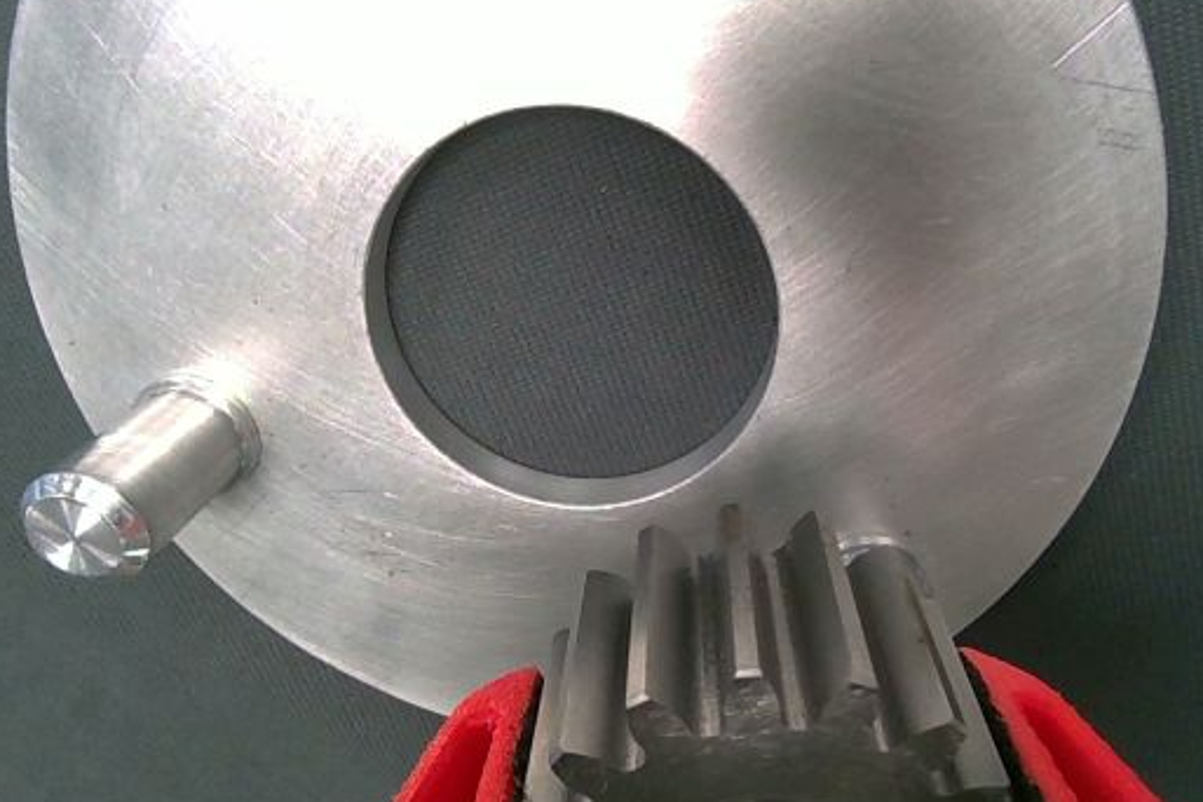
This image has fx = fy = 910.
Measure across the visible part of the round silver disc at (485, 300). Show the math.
True size: about 13.5 cm
Edges: (36, 300), (1154, 300)
Size in pixels = 1154 - 36 = 1118 px
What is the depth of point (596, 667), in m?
0.080
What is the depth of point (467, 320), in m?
0.116
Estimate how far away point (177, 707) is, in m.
0.151
